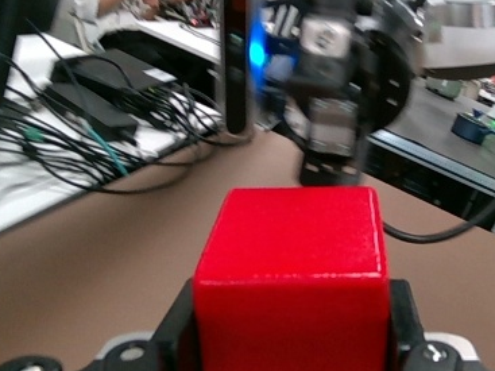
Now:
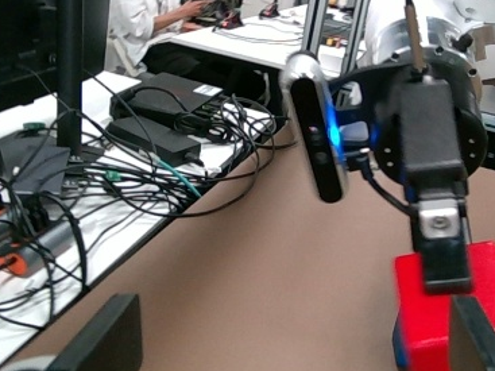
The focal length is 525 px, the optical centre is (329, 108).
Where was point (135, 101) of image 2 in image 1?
[79, 69]
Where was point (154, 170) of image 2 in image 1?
[82, 139]
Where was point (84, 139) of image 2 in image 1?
[11, 95]
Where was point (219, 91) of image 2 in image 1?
[172, 78]
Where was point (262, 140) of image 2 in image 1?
[207, 135]
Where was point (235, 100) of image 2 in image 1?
[187, 90]
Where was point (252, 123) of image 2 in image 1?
[201, 117]
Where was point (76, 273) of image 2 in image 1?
out of view
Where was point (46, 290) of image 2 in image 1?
out of view
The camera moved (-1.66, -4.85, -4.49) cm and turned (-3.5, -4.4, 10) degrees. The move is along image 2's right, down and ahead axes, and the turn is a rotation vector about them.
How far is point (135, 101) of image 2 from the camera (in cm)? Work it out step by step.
Same point in image 1: (79, 69)
Lens distortion: small
Without the rotation = (79, 69) rotated by (3.5, 4.4, -10) degrees = (120, 78)
Parallax in y = 78 − 101 = -23 px
Pixels from centre = 78 − 108 = -30 px
Depth = (focal length × move down − pixels from centre × move ahead) ÷ parallax = (525 × (-4.85) − (-30) × (-4.49)) ÷ (-23) = (-2546.25 − 134.7) ÷ (-23) = -2680.95 ÷ (-23) = 116.6 cm
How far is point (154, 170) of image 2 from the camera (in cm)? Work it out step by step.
Same point in image 1: (82, 139)
Lens distortion: small
Without the rotation = (82, 139) rotated by (3.5, 4.4, -10) degrees = (136, 144)
Parallax in y = 144 − 170 = -26 px
Pixels from centre = 144 − 108 = 36 px
Depth = (focal length × move down − pixels from centre × move ahead) ÷ parallax = (525 × (-4.85) − 36 × (-4.49)) ÷ (-26) = (-2546.25 − (-161.64)) ÷ (-26) = -2384.61 ÷ (-26) = 91.7 cm
